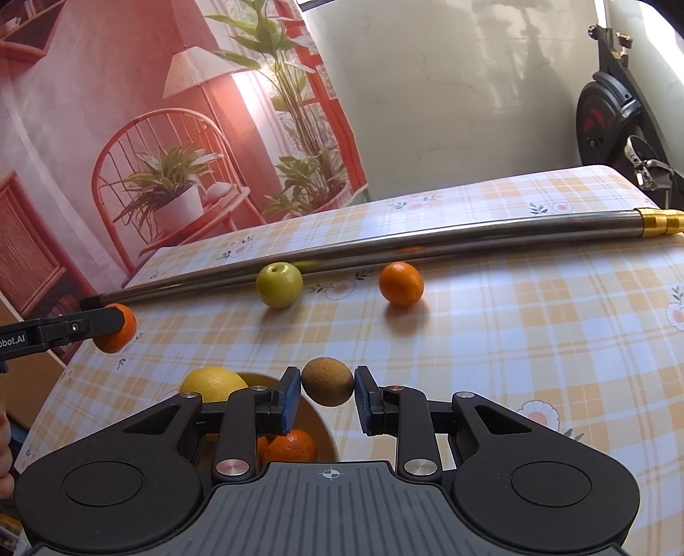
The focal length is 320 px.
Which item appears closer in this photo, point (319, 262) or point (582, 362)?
point (582, 362)

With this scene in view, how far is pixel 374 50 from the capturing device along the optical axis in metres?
0.960

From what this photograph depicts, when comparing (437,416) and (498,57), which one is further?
(498,57)

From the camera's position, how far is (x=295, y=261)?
0.344 m

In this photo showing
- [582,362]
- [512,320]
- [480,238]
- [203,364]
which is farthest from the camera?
[203,364]

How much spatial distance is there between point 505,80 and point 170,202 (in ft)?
4.248

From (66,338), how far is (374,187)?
1380 mm

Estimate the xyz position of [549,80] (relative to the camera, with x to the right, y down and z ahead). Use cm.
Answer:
(90.2, -88.9, 82.4)

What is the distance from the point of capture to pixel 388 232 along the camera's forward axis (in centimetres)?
36.7

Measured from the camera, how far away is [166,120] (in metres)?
0.663

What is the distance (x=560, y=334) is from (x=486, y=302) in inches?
2.70

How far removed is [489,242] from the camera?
26.5cm

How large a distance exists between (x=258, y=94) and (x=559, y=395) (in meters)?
1.016

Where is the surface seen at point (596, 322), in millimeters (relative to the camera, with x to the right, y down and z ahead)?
(202, 18, 177)

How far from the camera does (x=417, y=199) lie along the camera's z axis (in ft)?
1.334

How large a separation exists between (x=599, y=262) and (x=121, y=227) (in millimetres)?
910

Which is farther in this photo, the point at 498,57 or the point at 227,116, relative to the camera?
the point at 498,57

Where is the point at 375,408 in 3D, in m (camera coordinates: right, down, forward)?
(0.015, 0.035, 0.099)

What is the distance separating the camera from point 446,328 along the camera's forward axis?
236mm

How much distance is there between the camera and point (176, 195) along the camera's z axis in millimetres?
752

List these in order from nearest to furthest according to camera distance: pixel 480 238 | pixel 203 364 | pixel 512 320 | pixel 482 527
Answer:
pixel 482 527
pixel 512 320
pixel 480 238
pixel 203 364

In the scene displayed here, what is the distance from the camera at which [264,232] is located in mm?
501

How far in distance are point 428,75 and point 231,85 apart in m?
0.766
